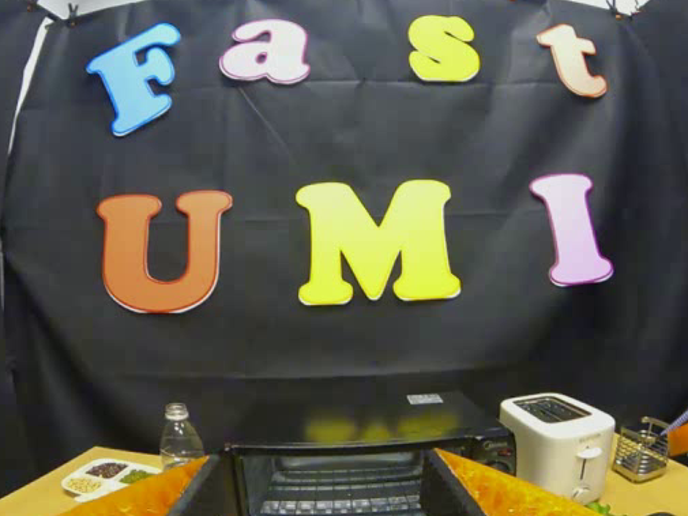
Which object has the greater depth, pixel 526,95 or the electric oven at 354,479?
pixel 526,95
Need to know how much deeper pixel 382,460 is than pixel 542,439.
166 millimetres
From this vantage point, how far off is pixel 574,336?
868 millimetres
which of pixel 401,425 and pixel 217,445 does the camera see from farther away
pixel 217,445
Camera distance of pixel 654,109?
899 millimetres
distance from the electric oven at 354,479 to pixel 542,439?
285 millimetres
